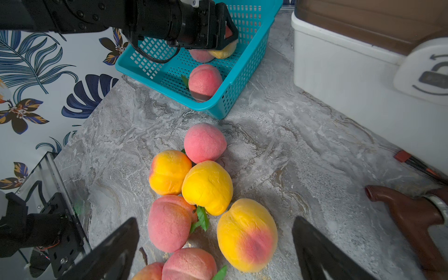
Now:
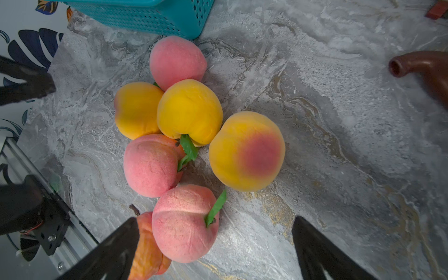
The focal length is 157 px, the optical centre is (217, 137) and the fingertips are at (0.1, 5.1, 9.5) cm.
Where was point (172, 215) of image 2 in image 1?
[181, 277]
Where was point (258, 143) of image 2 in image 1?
[256, 237]
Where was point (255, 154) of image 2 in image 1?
[253, 245]
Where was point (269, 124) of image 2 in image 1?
[267, 221]
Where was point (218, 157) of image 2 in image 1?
[224, 239]
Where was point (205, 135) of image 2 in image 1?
[217, 211]
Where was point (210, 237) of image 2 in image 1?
out of view
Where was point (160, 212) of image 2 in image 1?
[171, 270]
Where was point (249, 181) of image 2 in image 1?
[246, 265]
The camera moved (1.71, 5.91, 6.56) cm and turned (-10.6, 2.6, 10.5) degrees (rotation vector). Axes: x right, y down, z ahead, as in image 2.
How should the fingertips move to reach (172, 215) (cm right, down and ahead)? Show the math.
Match in image 1: (181, 277)
Lens distortion: small, but non-square pixels can throw off triangulation
Estimated depth ≈ 15.7 cm
Right of the camera ≈ -4.5 cm
Down from the camera ≈ 7.3 cm
Offset = (right, down, depth) - fingertips = (-4.5, 7.3, 15.7) - (0.1, 5.1, 9.5) = (-4.6, 2.2, 6.2) cm
Between the fingers? no
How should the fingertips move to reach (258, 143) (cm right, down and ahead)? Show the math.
Match in image 1: (256, 237)
Lens distortion: small, but non-square pixels can throw off triangulation
Estimated depth ≈ 13.9 cm
Right of the camera = (x - centre x) × depth / focal length = (258 - 217) × 13.9 / 157 = 3.6 cm
Down from the camera = (y - centre y) × depth / focal length = (143 - 137) × 13.9 / 157 = 0.5 cm
Offset = (right, down, depth) - fingertips = (3.6, 0.5, 13.9) - (0.1, 5.1, 9.5) = (3.5, -4.6, 4.4) cm
Between the fingers? no
